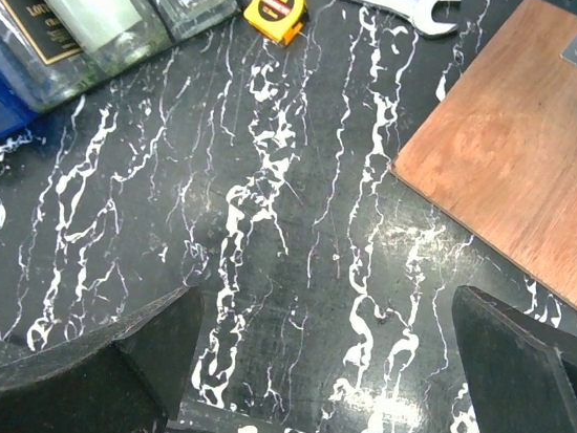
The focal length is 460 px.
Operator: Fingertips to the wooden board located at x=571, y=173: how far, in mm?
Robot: about 316 millimeters
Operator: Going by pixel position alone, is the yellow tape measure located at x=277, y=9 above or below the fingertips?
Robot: above
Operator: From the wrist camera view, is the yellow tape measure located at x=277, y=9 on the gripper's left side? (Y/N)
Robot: Y
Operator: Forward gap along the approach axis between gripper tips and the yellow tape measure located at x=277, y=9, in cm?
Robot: about 39.3 centimeters
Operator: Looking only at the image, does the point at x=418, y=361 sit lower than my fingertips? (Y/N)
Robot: Y
